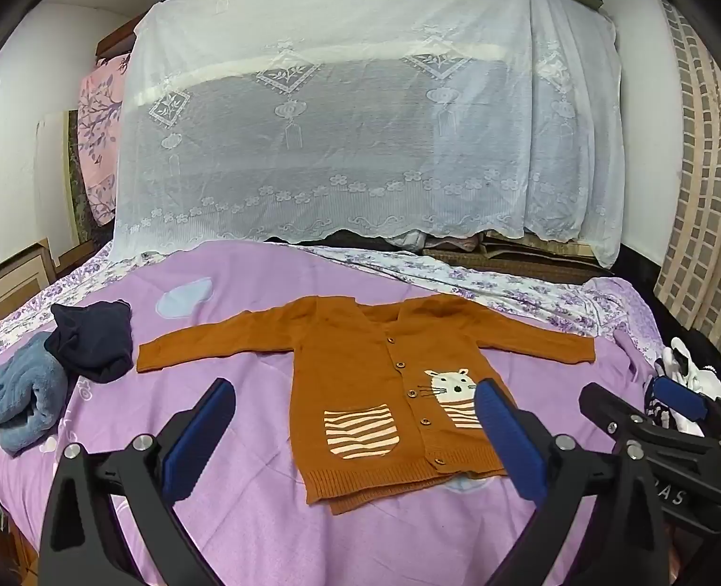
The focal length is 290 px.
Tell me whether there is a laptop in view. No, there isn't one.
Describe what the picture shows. A brown cardigan with a striped pocket and a white animal design is laid out flat on a purple cover, with folded dark and blue-grey cloth items to the left, a sheer white curtain behind, and black and blue robot grippers in the foreground.
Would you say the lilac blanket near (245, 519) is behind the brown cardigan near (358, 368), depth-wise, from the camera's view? No
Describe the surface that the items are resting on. The items are resting on a light purple sheet or blanket spread over what looks like a bed.
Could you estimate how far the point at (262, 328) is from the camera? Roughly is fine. 49 cm
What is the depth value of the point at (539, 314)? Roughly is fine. 57 cm
